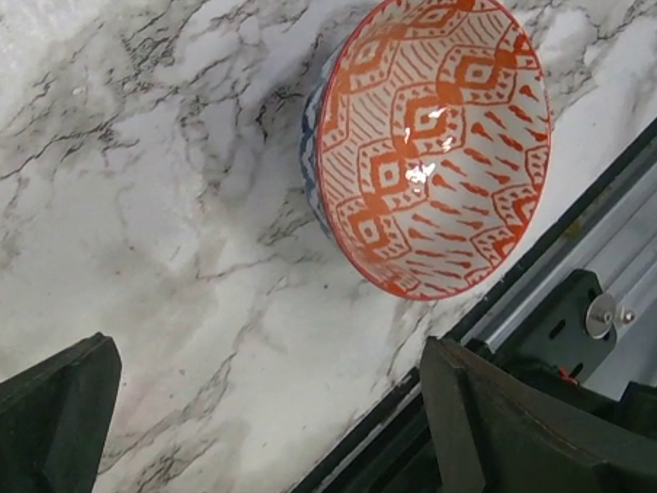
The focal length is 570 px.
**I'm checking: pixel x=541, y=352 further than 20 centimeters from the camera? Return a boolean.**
true

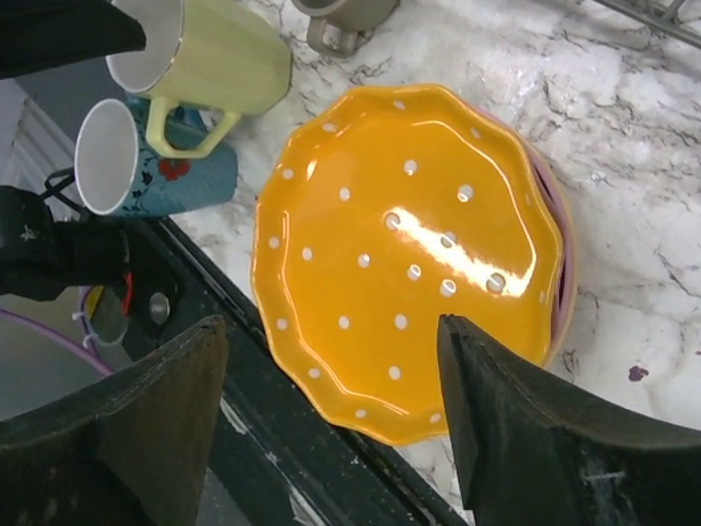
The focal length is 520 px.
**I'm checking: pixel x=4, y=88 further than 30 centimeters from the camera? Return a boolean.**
true

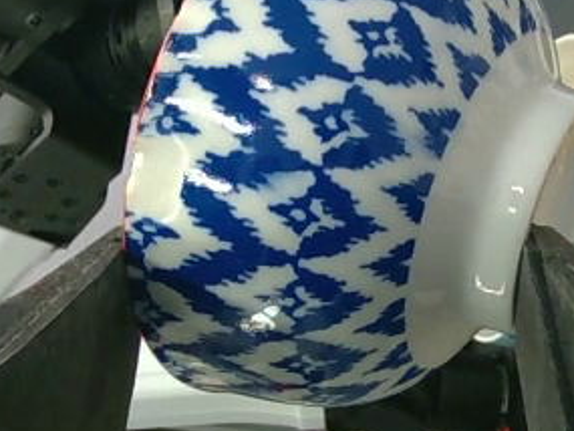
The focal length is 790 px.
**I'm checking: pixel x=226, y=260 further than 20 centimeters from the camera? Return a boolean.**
false

